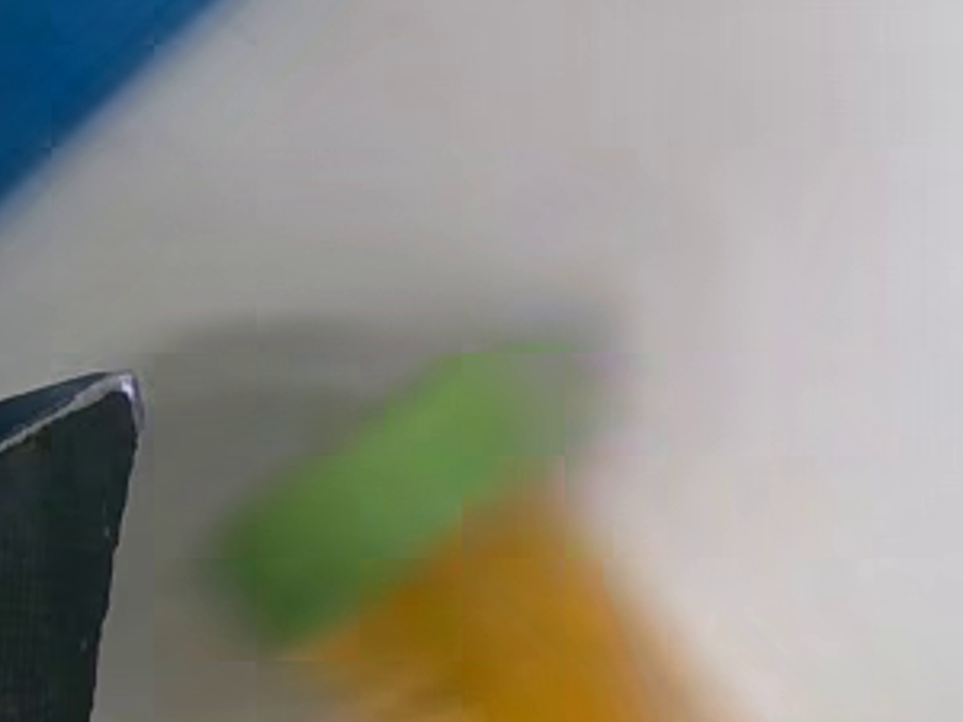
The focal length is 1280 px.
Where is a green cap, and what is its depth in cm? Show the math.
Pixel: (402, 476)
Opposite edges: (351, 437), (434, 548)
Size in pixels = sqrt((434 - 351)**2 + (548 - 437)**2) = 139 px
Real size ~ 1.2 cm
Distance from the camera = focal length * real size / size in pixels = 1280 * 1.2 / 139 = 11.1 cm
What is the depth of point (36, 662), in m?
0.079
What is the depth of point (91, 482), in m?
0.091
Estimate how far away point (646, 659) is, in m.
0.134
